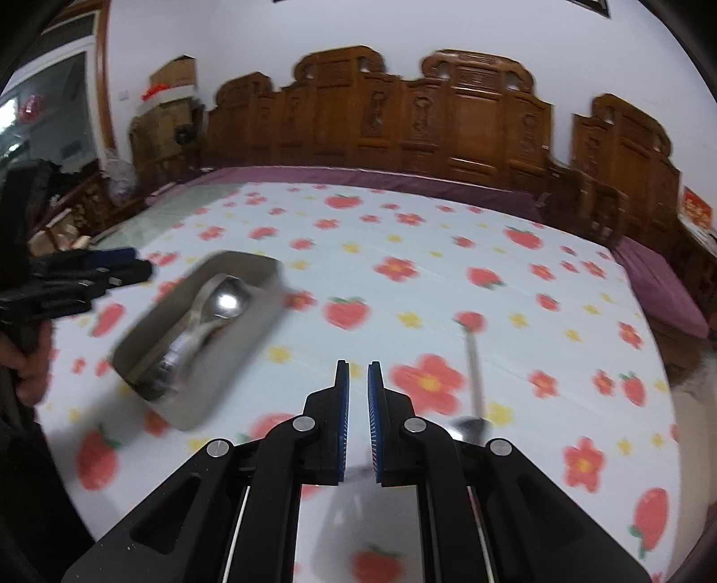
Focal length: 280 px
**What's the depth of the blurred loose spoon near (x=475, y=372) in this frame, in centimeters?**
about 24.5 centimeters

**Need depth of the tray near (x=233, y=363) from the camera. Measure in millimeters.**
about 241 millimeters

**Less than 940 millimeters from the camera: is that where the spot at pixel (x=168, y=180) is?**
nope

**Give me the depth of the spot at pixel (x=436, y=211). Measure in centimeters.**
about 52.9 centimeters

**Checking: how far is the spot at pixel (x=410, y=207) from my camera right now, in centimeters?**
about 54.1 centimeters

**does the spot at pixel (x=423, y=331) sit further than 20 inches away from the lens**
nope

